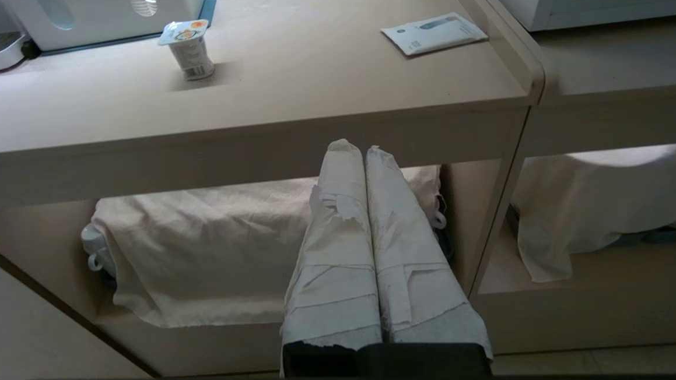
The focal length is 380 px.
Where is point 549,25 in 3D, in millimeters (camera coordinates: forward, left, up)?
(494, -275, 214)

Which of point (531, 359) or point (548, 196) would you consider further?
point (531, 359)

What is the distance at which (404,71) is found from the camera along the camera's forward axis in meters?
0.484

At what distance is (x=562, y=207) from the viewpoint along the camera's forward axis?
29.55 inches

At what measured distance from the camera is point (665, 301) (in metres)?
0.854

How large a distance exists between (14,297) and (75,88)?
1.431 ft

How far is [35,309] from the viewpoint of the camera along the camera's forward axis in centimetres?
73.0

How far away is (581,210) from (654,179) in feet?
0.427

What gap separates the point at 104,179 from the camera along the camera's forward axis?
0.492 metres

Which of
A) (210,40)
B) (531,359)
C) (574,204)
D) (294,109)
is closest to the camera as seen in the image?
(294,109)

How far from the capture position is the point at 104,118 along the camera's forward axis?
480 mm

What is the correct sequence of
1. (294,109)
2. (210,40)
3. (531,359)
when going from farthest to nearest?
(531,359), (210,40), (294,109)

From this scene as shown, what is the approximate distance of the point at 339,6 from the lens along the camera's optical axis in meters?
0.652

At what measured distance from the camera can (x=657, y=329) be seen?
3.198 feet

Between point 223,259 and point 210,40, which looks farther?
point 223,259

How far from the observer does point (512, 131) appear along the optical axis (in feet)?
1.557

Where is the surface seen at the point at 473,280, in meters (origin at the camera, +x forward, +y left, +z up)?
(0.750, -0.264, -0.175)

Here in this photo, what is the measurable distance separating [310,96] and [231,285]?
51.6 centimetres

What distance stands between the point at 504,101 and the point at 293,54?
0.294m

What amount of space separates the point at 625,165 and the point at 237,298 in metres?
0.792

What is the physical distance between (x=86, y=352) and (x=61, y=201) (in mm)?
570

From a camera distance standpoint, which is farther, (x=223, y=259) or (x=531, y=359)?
(x=531, y=359)

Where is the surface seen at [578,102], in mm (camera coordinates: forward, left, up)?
(434, -274, 99)
